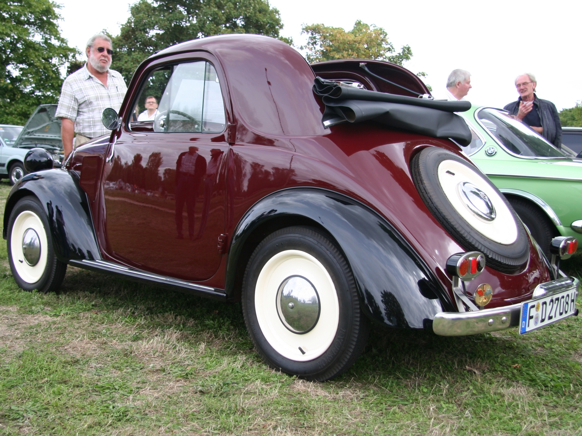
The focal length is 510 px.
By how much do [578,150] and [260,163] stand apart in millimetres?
6762

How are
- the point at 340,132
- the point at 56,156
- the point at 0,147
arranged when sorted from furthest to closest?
1. the point at 0,147
2. the point at 56,156
3. the point at 340,132

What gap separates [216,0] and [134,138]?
82.3ft

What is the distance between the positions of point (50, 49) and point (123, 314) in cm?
3239

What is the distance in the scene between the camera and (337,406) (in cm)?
225

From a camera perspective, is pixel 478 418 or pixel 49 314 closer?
pixel 478 418

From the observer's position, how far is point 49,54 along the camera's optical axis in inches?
1196

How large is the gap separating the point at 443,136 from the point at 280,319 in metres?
1.49

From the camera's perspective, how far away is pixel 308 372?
246 cm

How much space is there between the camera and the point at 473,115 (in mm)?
5000

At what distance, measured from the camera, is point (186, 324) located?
3346 millimetres

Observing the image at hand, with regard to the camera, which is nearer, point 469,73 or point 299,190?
point 299,190

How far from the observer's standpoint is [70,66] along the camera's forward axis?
106 ft

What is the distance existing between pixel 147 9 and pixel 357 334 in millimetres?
26705

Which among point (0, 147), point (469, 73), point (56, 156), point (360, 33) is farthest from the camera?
point (360, 33)

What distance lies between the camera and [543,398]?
7.81ft

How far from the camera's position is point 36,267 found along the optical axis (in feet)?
13.0

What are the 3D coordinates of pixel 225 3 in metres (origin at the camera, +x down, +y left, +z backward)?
(-11.07, 3.38, -26.23)

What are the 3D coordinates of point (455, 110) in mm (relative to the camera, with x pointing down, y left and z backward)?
(-657, -1004, -3113)

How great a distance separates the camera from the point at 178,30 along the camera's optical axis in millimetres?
25547

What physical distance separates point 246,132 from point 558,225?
116 inches

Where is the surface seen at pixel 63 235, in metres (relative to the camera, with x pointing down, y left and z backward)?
(0.13, 1.62, -3.62)

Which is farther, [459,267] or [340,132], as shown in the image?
[340,132]
